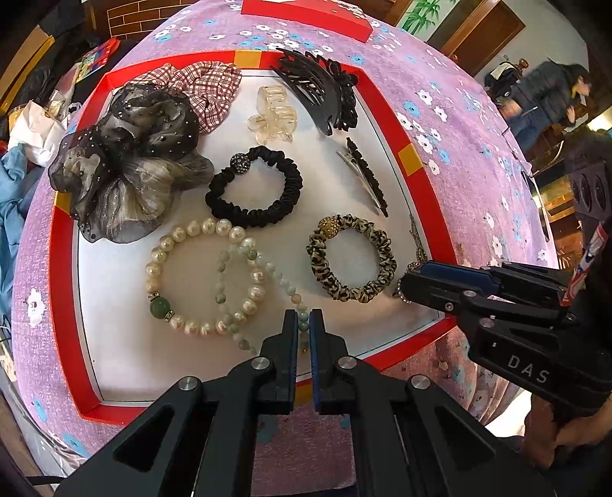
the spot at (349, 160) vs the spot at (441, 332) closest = The spot at (441, 332).
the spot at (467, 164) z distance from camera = 248 millimeters.
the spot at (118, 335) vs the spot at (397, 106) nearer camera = The spot at (118, 335).
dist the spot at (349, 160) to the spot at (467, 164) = 211 millimeters.
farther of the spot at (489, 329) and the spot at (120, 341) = The spot at (120, 341).
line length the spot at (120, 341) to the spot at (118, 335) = 4 millimeters.
